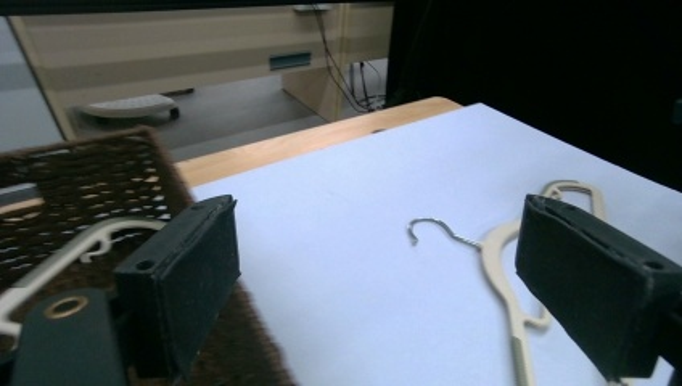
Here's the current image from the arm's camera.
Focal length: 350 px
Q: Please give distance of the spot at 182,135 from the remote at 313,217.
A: remote not found
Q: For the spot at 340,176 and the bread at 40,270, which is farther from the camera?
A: bread not found
Q: How far do you reckon the basket at 87,184 is from the spot at 206,20?
A: 121.1 centimetres
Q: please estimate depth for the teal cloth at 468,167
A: not in this picture
Q: Between the spot at 303,290 and the spot at 217,142, what's the distance?
A: 148.5 centimetres
